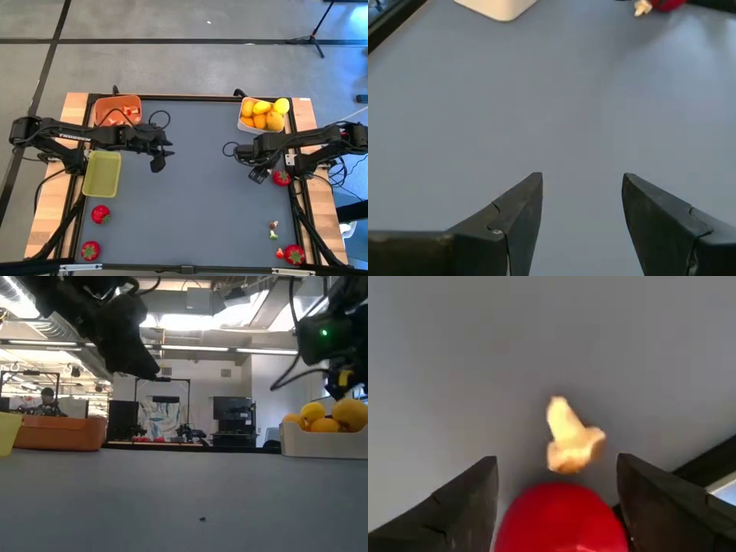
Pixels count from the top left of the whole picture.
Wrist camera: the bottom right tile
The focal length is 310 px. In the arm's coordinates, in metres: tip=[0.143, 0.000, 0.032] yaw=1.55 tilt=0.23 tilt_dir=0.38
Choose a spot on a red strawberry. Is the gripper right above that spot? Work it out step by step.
Red strawberry: at (564, 539)
Spot straight below the gripper: (539, 409)
Offset right in the picture ≈ 0.005 m
Offset up in the picture ≈ -0.034 m
Picture right, in the arm's axes = (cos(yaw), sin(yaw)) = (cos(1.55), sin(1.55)) = (0.021, 1.000)
Picture up, in the arm's axes = (-sin(yaw), cos(yaw)) = (-1.000, 0.021)
Move = offset right · picture right + offset up · picture up = 0.005 · (0.021, 1.000) + (-0.034) · (-1.000, 0.021) = (0.034, 0.004) m
New position = tip + move = (0.143, 0.000) + (0.034, 0.004) = (0.177, 0.004) m
Length of the move = √(0.034² + 0.004²) = 0.034 m
Lined up (within 0.02 m)? 0.034 ≥ 0.02, so no
